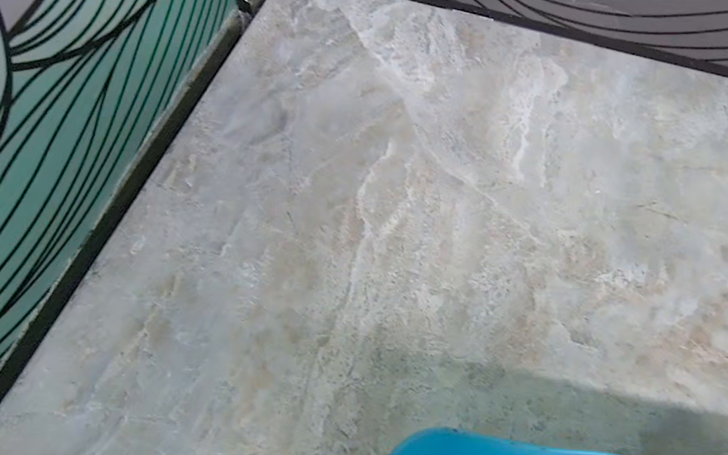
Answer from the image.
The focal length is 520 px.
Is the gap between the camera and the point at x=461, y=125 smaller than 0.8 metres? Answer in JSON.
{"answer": true}
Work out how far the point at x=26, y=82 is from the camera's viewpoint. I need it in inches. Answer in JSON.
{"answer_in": 12.9}
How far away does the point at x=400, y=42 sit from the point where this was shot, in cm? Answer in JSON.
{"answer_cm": 39.4}
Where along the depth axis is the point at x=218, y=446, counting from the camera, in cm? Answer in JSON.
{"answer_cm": 23.7}
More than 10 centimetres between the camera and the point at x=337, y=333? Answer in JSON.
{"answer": true}
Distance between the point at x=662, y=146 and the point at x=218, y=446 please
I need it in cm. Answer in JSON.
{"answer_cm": 30.7}
